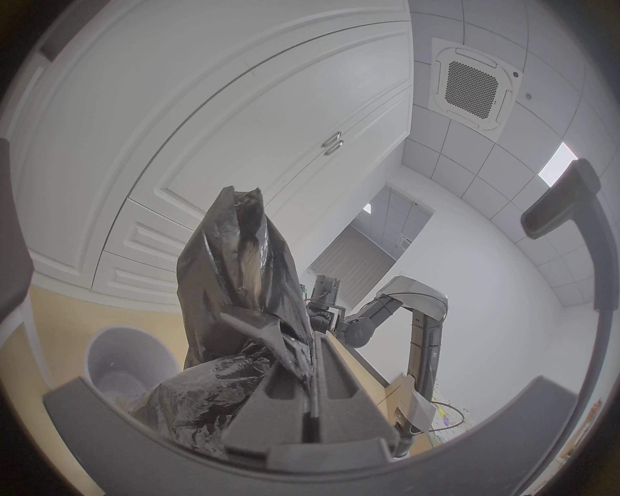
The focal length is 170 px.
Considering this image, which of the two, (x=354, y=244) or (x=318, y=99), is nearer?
(x=318, y=99)

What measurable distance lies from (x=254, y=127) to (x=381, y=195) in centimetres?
390.1

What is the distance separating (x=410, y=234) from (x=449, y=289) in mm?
2549

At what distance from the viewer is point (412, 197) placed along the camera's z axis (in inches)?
91.51

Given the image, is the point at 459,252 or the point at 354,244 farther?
the point at 354,244

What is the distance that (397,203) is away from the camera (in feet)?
11.47

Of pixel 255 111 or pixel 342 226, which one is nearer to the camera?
pixel 255 111

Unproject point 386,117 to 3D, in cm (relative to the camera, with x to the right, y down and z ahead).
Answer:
(40.6, -69.0, 69.4)

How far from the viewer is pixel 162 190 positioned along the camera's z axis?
33.7 centimetres

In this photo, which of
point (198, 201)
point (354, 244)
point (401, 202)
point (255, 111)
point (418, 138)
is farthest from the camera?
point (354, 244)

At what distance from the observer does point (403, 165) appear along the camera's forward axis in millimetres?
2450

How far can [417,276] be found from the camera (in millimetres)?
1972

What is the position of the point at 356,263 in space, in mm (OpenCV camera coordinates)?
(1725, 552, 5953)

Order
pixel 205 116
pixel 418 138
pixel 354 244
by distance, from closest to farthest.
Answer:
1. pixel 205 116
2. pixel 418 138
3. pixel 354 244

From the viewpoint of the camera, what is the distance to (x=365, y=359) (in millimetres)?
1916

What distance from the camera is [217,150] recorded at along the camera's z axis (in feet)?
1.23

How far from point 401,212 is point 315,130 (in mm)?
3773

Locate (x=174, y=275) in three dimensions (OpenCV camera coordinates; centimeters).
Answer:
(-50.2, 10.1, 51.6)

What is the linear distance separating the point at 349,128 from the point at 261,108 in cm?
40.8

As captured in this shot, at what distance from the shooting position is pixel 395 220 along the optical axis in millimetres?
4101

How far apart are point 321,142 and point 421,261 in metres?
2.12

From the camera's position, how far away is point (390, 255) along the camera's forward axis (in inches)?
229.90

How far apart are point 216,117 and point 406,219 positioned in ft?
13.87
